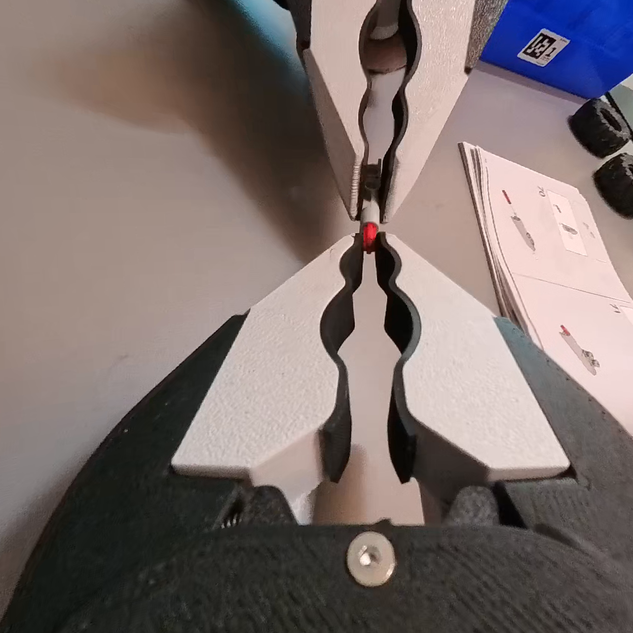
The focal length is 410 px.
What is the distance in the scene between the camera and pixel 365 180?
0.510ft

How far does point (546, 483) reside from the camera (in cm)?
6.0

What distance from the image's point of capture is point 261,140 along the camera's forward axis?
0.198 metres

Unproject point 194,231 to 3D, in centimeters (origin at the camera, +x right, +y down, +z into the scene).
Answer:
(-4.6, -3.6, 16.8)

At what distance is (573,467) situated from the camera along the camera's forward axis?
62mm

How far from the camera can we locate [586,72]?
35.3 cm

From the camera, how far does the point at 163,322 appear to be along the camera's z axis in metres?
0.151

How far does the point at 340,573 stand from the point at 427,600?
0.010m

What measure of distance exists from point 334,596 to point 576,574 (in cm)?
2.9

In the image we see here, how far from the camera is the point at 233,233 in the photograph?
0.174m

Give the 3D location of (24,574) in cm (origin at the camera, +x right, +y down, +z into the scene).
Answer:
(-3.6, 3.2, 6.1)

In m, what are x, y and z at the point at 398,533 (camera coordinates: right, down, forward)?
(0.011, 0.027, 0.055)

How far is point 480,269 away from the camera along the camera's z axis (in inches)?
8.86

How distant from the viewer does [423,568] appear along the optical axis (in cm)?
5.1
